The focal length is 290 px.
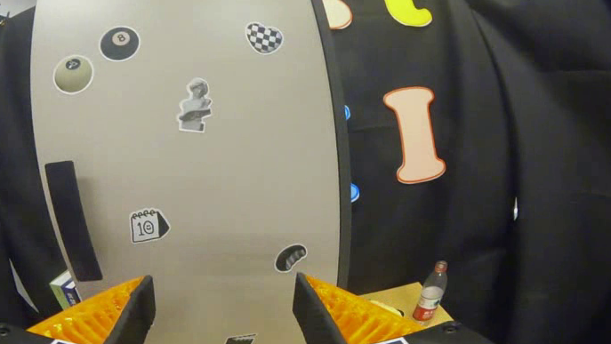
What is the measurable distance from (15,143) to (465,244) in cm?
146.6

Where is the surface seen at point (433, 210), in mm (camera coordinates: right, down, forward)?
(418, 137, 870)

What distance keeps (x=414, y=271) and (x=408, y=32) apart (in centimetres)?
88.1

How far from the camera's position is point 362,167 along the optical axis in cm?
83.5

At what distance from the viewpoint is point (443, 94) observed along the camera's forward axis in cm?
83.1

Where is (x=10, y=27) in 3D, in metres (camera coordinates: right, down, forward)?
(-0.919, -0.574, 0.455)

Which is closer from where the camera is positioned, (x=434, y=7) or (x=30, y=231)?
(x=30, y=231)

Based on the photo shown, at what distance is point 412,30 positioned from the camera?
0.807 meters

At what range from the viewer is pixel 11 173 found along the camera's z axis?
510mm

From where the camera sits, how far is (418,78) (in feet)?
2.695

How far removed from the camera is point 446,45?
81.7 centimetres

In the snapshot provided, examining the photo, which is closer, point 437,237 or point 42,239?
point 42,239

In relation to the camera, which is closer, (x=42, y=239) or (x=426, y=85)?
(x=42, y=239)

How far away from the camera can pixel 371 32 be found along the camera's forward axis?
79.7 centimetres

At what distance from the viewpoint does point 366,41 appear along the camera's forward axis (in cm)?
79.8

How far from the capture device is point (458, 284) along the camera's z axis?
900 mm

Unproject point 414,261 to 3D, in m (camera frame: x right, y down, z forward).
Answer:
(0.378, 0.334, 0.890)

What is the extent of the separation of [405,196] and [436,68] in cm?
46.6

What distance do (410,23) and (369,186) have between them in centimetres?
61.9

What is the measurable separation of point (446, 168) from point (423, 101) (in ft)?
0.796

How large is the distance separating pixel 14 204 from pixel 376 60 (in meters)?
1.190
